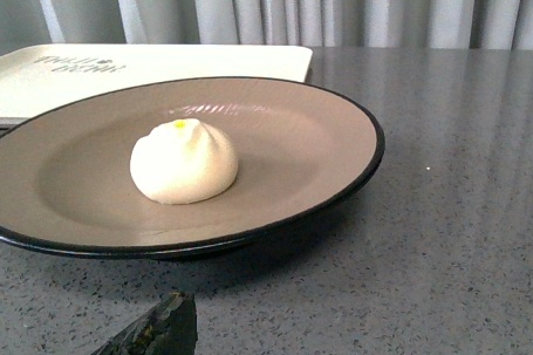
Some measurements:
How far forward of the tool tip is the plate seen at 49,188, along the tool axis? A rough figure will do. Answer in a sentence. Measured along the approach axis, the fingertips are short of the plate seen at 49,188 by 14 cm.
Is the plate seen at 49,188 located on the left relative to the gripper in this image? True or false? true
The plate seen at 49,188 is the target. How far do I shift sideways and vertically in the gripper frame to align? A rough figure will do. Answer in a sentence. In gripper coordinates, pointing the fingers straight at the plate seen at 49,188 calls for a shift of 16 cm to the left and 5 cm down.
